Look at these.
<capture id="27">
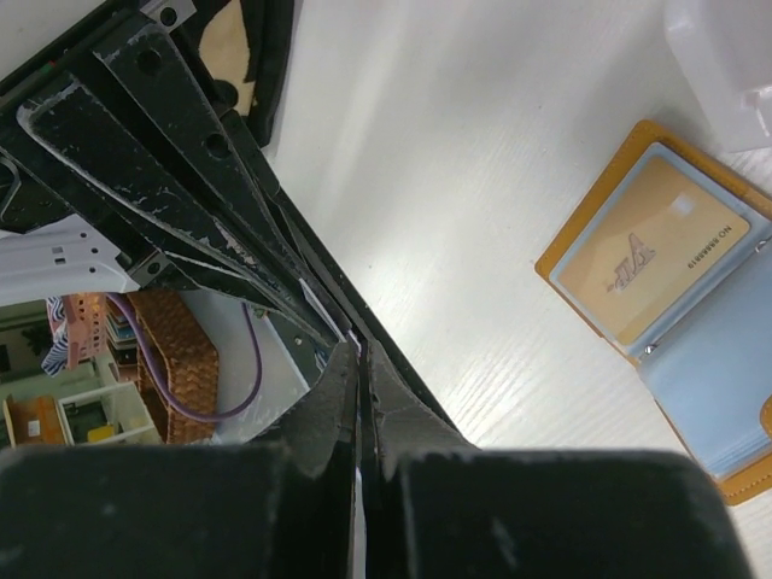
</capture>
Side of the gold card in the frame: right.
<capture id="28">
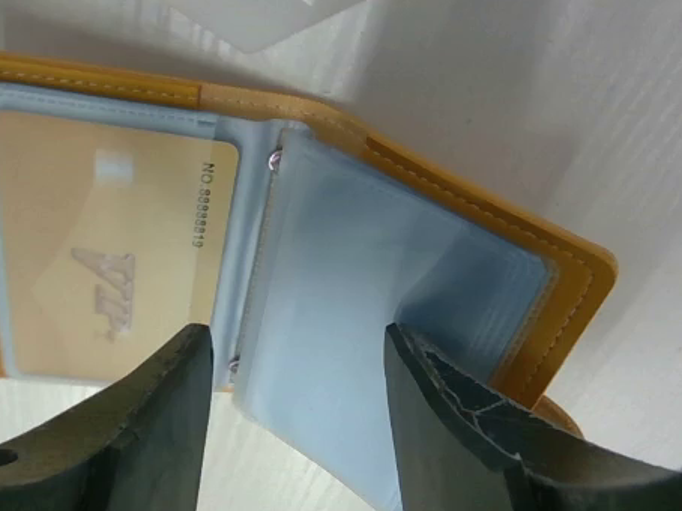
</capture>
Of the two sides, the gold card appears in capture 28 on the left.
